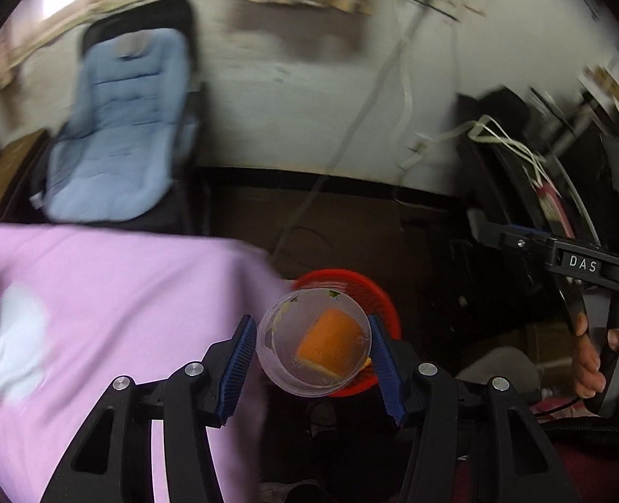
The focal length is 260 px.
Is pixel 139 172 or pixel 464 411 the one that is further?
pixel 139 172

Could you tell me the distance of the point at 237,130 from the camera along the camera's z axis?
899mm

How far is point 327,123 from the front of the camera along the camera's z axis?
894mm

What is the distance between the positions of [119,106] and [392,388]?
0.969m

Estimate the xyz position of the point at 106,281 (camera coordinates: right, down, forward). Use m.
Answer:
(-0.168, 0.024, 0.164)

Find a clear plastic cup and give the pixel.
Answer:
(314, 341)

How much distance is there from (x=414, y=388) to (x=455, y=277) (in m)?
0.874

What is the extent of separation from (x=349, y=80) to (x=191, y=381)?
91.4 cm

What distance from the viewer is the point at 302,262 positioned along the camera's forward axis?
3.488 ft

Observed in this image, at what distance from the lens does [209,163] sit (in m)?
1.039

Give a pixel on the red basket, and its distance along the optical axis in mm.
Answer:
(374,298), 435 mm

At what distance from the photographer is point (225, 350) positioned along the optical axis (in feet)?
0.287

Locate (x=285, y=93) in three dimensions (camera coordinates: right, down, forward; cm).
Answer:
(-8.4, -54.9, 76.9)

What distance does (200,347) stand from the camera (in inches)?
6.29

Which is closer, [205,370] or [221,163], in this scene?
[205,370]

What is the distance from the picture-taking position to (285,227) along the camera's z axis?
1.128m

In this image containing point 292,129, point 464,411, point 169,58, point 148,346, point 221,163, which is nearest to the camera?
point 464,411

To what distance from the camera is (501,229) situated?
5.85 inches

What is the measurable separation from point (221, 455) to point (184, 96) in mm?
731
